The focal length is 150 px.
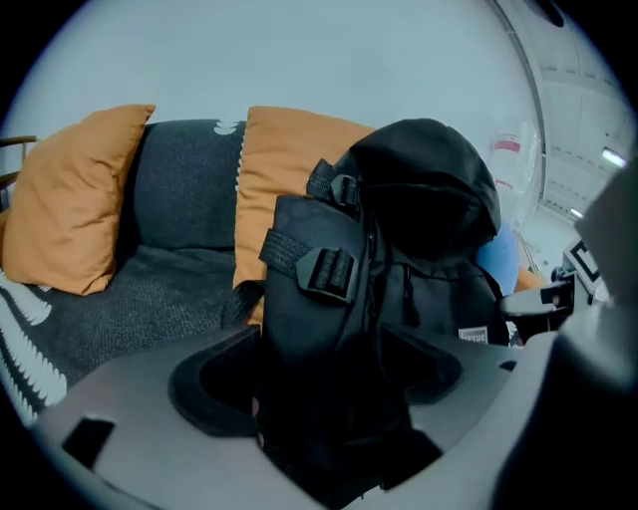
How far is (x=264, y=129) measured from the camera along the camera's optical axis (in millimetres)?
191

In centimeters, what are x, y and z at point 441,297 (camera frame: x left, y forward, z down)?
(-14.9, 15.6, 5.4)

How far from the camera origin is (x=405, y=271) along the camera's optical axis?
0.150 meters

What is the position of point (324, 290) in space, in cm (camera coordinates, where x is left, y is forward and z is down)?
(-0.1, 7.7, 1.9)

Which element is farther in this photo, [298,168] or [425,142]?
[298,168]

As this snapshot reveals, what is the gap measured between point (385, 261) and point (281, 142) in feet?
0.705

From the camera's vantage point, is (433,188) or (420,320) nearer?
(433,188)

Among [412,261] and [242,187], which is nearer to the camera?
[412,261]

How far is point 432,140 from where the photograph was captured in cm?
11.5

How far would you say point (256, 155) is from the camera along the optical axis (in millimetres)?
189

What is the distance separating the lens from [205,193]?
229 millimetres

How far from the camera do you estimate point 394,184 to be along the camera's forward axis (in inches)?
5.15

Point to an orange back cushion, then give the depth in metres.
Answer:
[289, 159], 0.184 metres

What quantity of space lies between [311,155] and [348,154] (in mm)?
52

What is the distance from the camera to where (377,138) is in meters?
0.146

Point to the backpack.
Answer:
(399,229)

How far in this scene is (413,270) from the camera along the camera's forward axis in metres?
0.155

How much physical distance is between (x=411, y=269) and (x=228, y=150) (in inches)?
14.16

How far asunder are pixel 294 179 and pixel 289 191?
18 millimetres
